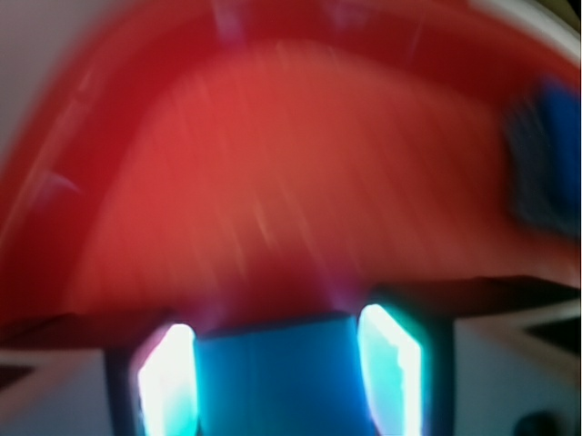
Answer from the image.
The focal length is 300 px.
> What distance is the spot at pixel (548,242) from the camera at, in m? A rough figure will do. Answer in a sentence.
Seen from the camera, the spot at pixel (548,242) lies at a depth of 0.08 metres.
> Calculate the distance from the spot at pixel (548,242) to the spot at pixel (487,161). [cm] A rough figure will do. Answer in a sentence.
Between the spot at pixel (548,242) and the spot at pixel (487,161), the distance is 3 centimetres.
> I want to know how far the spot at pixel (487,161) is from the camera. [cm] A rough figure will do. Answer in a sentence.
From the lens, the spot at pixel (487,161) is about 9 centimetres away.
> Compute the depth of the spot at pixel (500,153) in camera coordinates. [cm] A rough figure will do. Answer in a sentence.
From where the picture was taken, the spot at pixel (500,153) is about 9 centimetres away.
